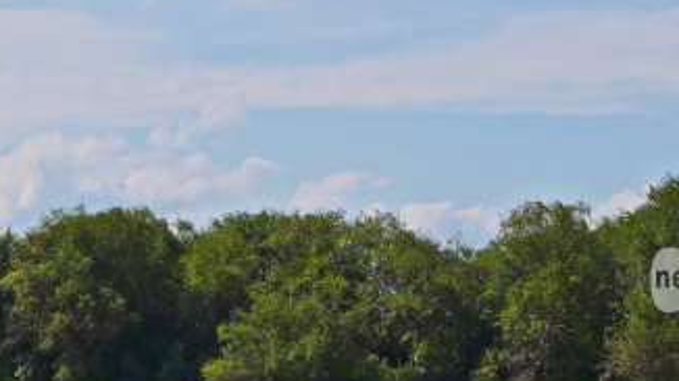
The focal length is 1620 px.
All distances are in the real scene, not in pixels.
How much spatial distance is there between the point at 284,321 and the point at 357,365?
12.1ft

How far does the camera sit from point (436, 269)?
233ft

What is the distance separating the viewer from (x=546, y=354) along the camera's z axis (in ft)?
218

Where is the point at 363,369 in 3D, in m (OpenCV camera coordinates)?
(1.03, 7.69, 69.21)

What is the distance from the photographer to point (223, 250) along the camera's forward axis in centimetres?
7868

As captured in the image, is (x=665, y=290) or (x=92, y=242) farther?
(x=92, y=242)

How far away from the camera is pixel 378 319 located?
7259 cm

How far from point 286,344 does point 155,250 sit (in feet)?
41.5

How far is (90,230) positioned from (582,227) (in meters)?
23.2

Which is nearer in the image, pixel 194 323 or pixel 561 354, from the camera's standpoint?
pixel 561 354

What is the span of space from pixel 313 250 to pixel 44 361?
13.7 meters

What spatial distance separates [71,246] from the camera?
75.5 meters

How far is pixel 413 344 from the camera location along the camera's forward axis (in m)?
70.5

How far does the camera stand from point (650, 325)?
63.3 metres

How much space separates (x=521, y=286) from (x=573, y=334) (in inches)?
114

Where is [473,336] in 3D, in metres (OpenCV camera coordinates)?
(5.82, 6.33, 70.09)

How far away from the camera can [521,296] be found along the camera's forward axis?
219 ft

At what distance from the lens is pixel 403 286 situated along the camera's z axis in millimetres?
72468

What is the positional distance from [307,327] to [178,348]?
951cm

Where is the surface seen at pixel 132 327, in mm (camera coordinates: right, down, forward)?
(-9908, 6565, 76751)
